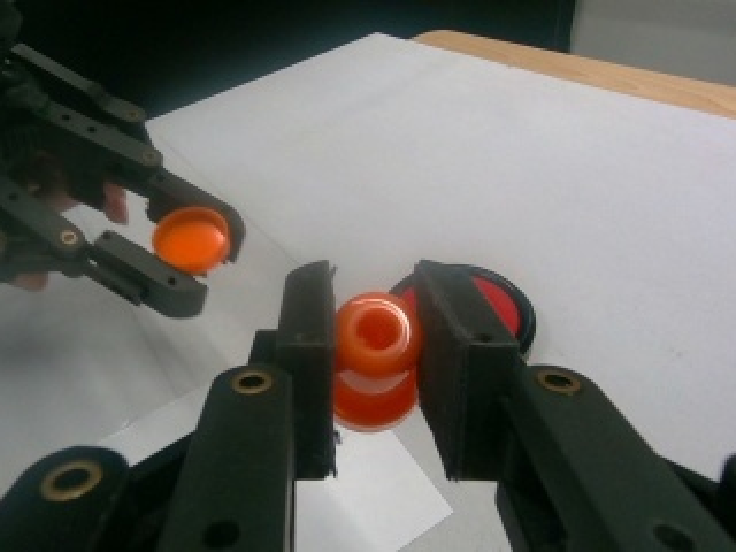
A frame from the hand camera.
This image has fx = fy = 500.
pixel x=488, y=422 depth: 77 millimeters
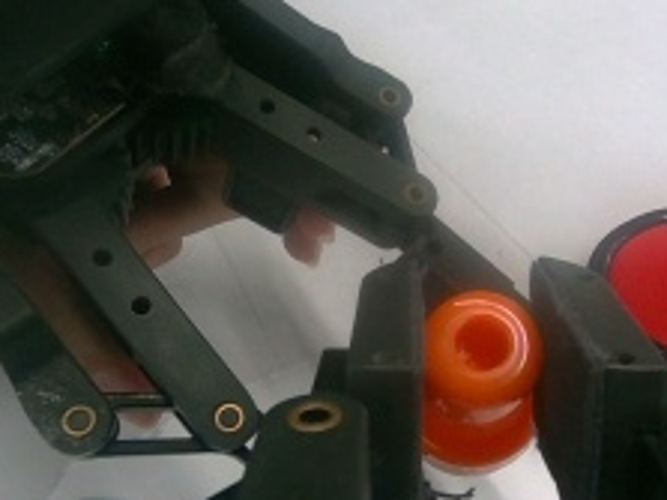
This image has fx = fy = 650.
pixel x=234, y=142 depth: 130 millimeters
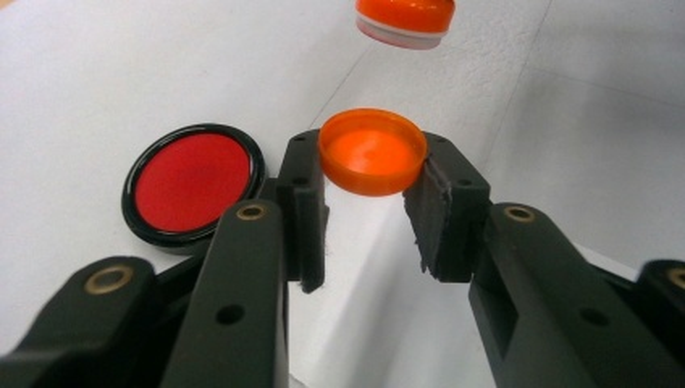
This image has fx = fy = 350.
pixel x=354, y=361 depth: 131 millimeters
